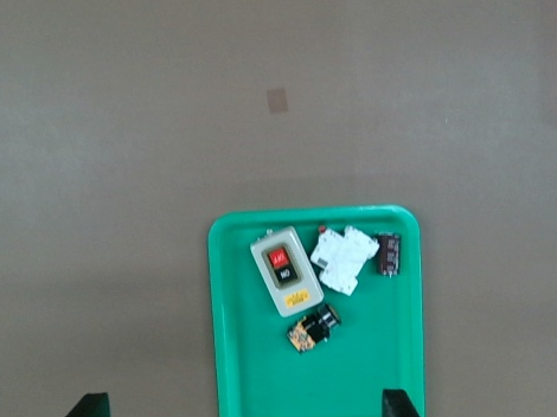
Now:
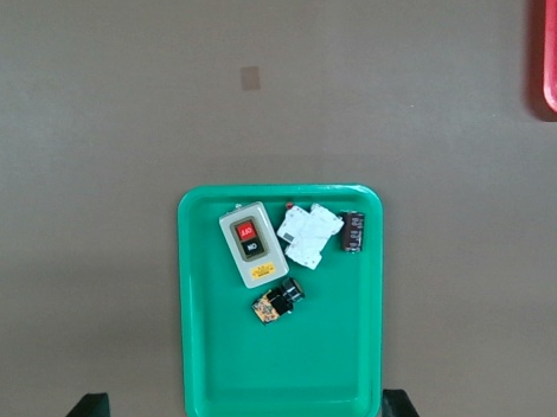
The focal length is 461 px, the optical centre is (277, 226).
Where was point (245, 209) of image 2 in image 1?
[277, 235]
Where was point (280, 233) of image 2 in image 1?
[313, 259]
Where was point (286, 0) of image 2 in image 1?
[311, 19]
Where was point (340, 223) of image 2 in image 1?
[376, 246]
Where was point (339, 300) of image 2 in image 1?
[377, 325]
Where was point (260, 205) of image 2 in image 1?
[292, 231]
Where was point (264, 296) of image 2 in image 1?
[299, 324]
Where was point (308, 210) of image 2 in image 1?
[342, 233]
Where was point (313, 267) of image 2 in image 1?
[349, 292]
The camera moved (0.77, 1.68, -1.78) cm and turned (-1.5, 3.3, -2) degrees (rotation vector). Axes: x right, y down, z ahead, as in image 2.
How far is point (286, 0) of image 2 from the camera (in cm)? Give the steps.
Same point in image 1: (311, 19)
Lens distortion: small
Corrected for the turn = (311, 19) rotated by (1.5, -3.3, 2) degrees = (292, 6)
Shift in x = 292 − 286 = 6 px, too small to triangulate
Estimated depth ≈ 58.6 cm
